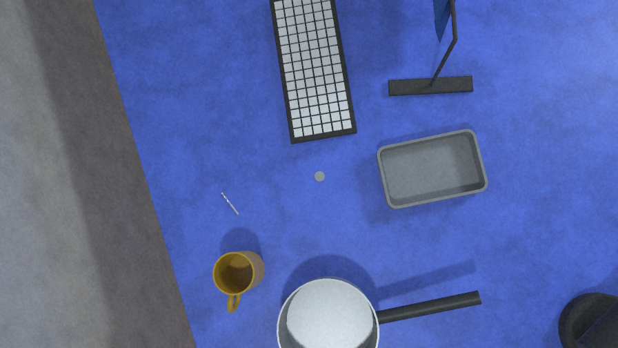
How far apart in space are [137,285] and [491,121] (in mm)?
916

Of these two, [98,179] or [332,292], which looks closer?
[332,292]

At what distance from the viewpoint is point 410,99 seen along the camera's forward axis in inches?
36.47

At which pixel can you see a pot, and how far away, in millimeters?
[347, 315], 875 millimeters

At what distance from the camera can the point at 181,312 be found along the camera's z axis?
141.5cm

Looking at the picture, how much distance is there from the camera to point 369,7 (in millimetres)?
959

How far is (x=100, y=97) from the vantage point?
1.392 m

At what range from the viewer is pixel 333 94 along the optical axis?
92.2 cm

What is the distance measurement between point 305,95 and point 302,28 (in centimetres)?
13.8

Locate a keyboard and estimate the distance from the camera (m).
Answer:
(312,70), 0.936 m

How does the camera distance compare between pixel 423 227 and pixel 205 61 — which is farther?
pixel 205 61

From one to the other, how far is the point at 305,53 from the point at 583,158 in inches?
22.04

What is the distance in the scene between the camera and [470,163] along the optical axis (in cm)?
89.7

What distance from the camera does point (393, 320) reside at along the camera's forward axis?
77.8 cm

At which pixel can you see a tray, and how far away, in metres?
(431,169), 0.901 metres

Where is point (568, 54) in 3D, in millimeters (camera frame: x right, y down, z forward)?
(500, -229, 915)

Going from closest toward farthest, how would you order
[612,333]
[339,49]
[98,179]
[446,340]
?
[612,333] → [446,340] → [339,49] → [98,179]

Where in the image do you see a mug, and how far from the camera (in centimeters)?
[237, 275], 90.1 centimeters

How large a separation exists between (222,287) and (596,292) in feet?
2.178

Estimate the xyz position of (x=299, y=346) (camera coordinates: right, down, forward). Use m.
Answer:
(-0.017, 0.316, 0.874)

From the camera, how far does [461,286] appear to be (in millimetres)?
871
